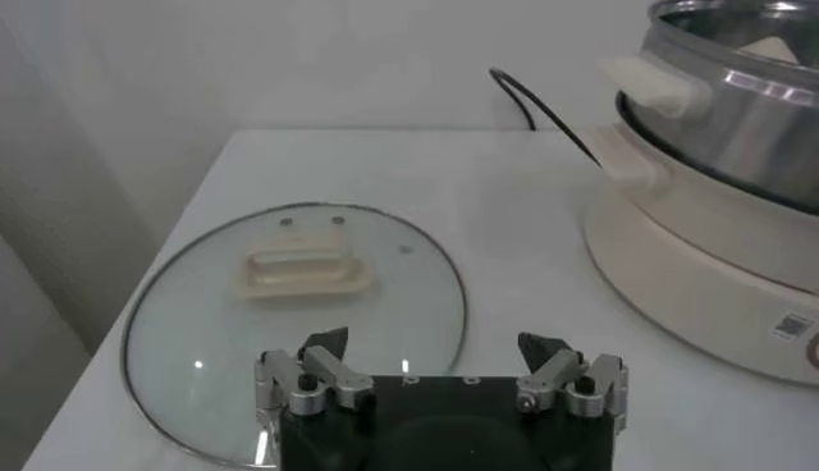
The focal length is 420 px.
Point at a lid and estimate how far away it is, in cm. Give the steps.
Pixel: (309, 269)
Opposite edges: (135, 401), (436, 246)
Apparent size = sqrt((436 - 135)^2 + (401 - 246)^2) = 339 px
Real size ≈ 27.8 cm
Distance = focal length * real size / apparent size = 420 * 27.8 / 339 = 34.4 cm
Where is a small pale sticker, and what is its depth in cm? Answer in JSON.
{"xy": [795, 324], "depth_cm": 29.2}
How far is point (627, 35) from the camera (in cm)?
57.2
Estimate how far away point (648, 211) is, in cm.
34.0
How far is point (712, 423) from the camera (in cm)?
30.2
